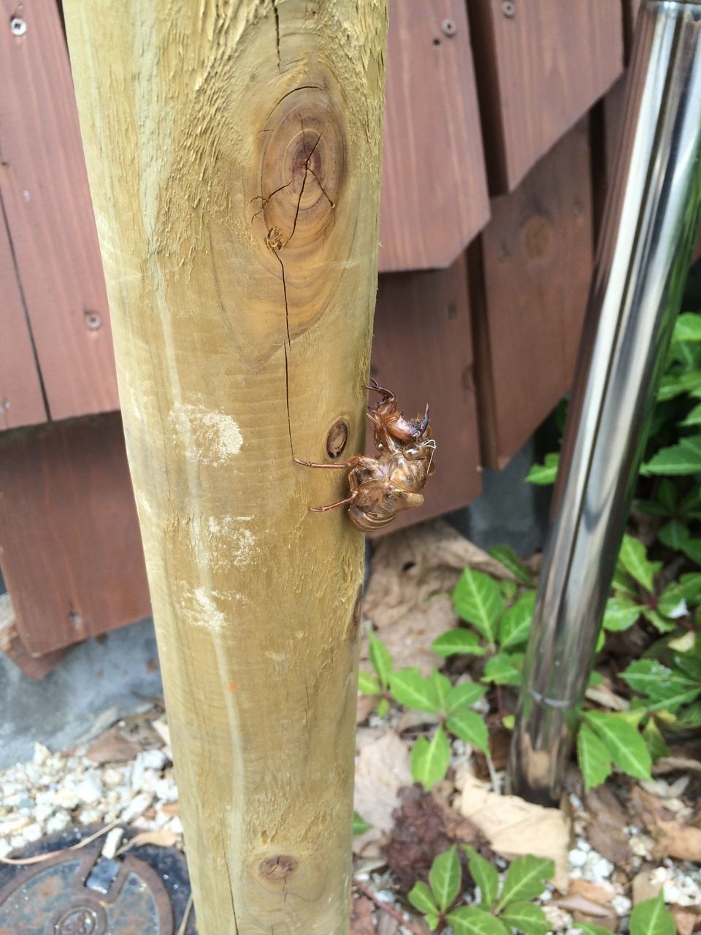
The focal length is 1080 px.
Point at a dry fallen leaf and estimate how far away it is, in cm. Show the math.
Pixel: (379, 785)
Endpoints: (369, 855), (386, 730)
Apparent size = sqrt((386 - 369)^2 + (855 - 730)^2) = 126 px
Real size: about 7.8 cm
Depth = focal length * real size / apparent size = 1080 * 7.8 / 126 = 66.9 cm
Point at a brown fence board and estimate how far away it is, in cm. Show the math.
Pixel: (531, 294)
Endpoints: (498, 466), (580, 123)
Apparent size = sqrt((580 - 498)^2 + (466 - 123)^2) = 353 px
Real size: about 22.8 cm
Depth = focal length * real size / apparent size = 1080 * 22.8 / 353 = 69.8 cm
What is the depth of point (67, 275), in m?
0.542
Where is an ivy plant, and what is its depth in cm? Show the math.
Pixel: (447, 716)
Endpoints: (432, 671), (444, 776)
Apparent size = sqrt((444 - 432)^2 + (776 - 671)^2) = 106 px
Real size: about 6.4 cm
Depth = focal length * real size / apparent size = 1080 * 6.4 / 106 = 65.2 cm
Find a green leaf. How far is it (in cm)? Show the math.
Pixel: (621, 742)
Endpoints: (594, 711), (650, 779)
Apparent size = sqrt((650 - 594)^2 + (779 - 711)^2) = 88 px
Real size: about 5.2 cm
Depth = focal length * real size / apparent size = 1080 * 5.2 / 88 = 63.8 cm
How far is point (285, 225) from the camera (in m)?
0.356
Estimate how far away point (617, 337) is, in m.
0.536
